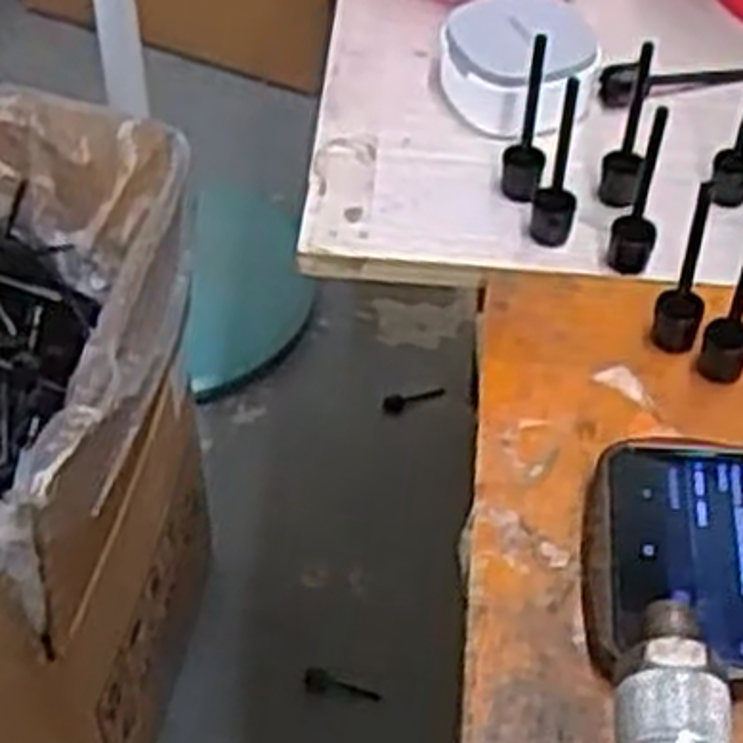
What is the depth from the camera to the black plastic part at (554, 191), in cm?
47.0
